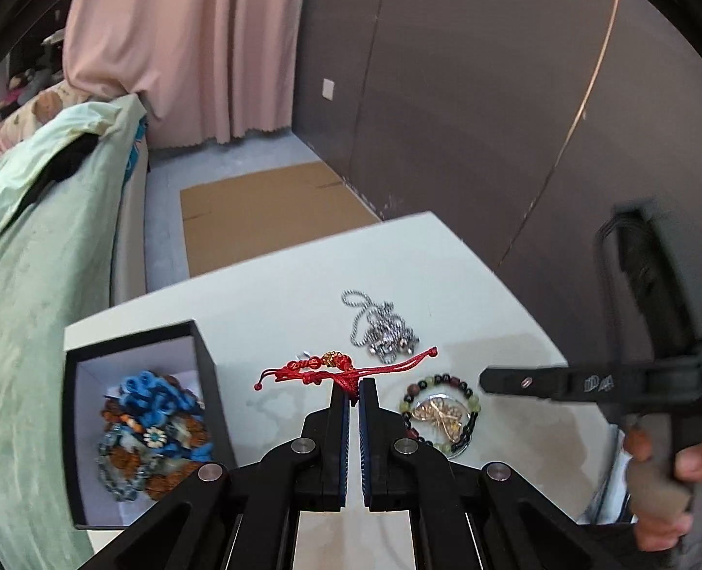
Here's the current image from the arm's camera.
(1) Of the two, the white table seen at (271, 311) and the spot at pixel (370, 527), which one is farther back?
Solution: white table seen at (271, 311)
(2) The dark wall seen at (470, 117) and the white table seen at (271, 311): distance? [centimeters] Leave out the unit.
Solution: 67.1
(3) Need depth of the dark wall seen at (470, 117) from the camera. [centimeters] Leave out the unit.
Solution: 60.7
(4) For this image, determine the depth of the spot at pixel (131, 371). [centimeters] Leave out the unit.
Solution: 16.2
(5) Let me know the depth of the spot at pixel (228, 366). [centimeters] Leave out the unit.
Solution: 20.3
(6) I want to know how far the spot at pixel (188, 249) is from the camera. [centimeters] Leave out the unit.
Solution: 88.3
(7) Give the depth of the spot at pixel (520, 333) relative to the camera. [centimeters] Leave out the unit.
Solution: 25.5
